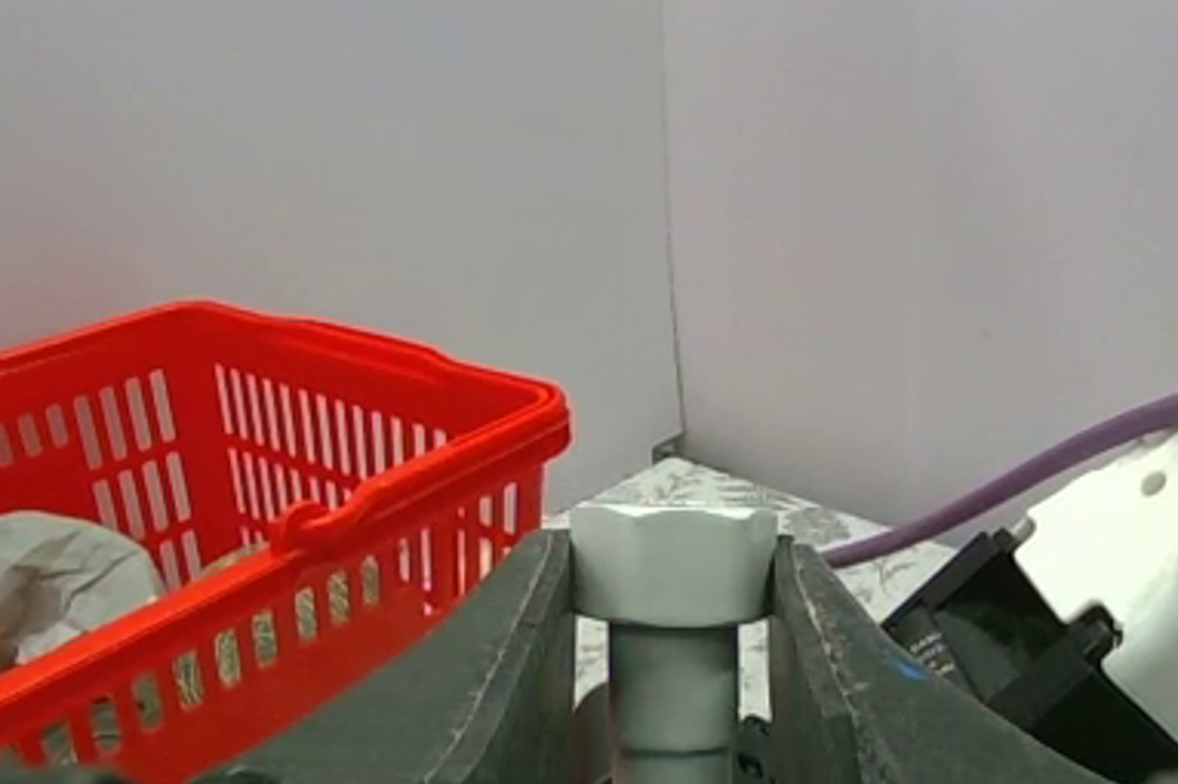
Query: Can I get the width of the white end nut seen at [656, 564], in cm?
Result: 1.4 cm
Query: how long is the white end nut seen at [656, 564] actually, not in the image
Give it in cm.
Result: 2.2 cm
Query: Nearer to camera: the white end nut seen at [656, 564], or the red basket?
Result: the white end nut
